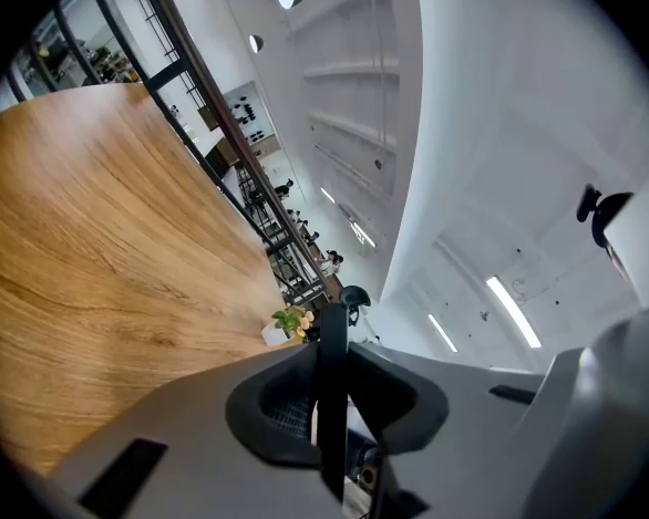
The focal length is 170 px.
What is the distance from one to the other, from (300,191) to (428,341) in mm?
6737

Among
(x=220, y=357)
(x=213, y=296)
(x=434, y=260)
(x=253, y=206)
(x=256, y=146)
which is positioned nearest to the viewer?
(x=220, y=357)

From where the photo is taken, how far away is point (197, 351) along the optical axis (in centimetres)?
21.2

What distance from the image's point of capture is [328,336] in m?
0.095

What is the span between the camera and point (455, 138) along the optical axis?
118.8cm

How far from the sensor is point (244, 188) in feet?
14.099

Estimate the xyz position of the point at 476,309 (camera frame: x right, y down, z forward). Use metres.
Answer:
(3.286, 1.071, 2.765)

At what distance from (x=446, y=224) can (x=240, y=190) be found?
16.345 feet

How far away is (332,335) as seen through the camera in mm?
95

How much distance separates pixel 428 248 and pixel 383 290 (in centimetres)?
154.1

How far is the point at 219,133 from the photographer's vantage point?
330.7cm

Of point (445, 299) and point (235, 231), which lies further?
point (445, 299)

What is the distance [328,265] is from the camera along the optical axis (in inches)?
143.71

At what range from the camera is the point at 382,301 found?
202.37 inches

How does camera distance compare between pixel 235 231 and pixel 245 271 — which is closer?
pixel 245 271

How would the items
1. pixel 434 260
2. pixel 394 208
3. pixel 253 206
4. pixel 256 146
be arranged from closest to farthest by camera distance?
pixel 394 208
pixel 434 260
pixel 253 206
pixel 256 146

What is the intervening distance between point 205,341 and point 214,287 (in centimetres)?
14.4

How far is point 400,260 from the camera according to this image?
3021 mm

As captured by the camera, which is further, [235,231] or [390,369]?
[235,231]

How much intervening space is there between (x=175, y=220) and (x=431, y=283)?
16.120 ft

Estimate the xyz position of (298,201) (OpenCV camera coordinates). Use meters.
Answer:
(-0.925, -2.044, 5.738)

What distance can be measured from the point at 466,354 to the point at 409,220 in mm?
4864

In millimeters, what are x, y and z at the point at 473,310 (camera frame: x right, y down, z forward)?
(3313, 1129, 2882)
